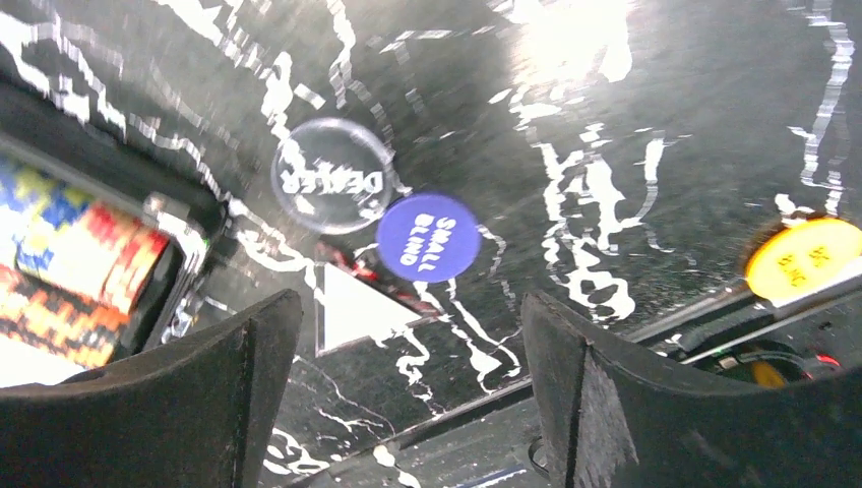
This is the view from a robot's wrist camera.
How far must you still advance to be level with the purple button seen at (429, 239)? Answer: ~0.052 meters.
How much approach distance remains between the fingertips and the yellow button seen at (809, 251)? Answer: ~0.048 meters.
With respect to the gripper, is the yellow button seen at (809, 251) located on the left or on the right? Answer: Right.
